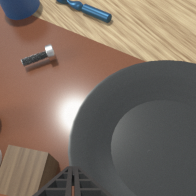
The plate at (164, 142) appears at a camera distance of 20.3 centimetres.
Of the two, the bolt at (40, 56) and the block at (24, 172), the farther is the bolt.
Along the camera's viewing axis, the spot at (103, 132) is 20.7 centimetres out.
When the spot at (183, 59) and the spot at (138, 190) are compared by camera distance, the farther is the spot at (183, 59).
The vector from the bolt at (40, 56) to the plate at (164, 142) has a length of 16.1 centimetres.
The spot at (129, 173) is at a depth of 19.1 centimetres.
